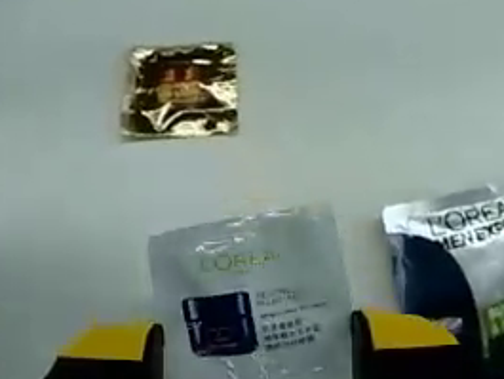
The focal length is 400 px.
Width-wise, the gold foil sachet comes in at 6 cm.
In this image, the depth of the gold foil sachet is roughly 22 cm.
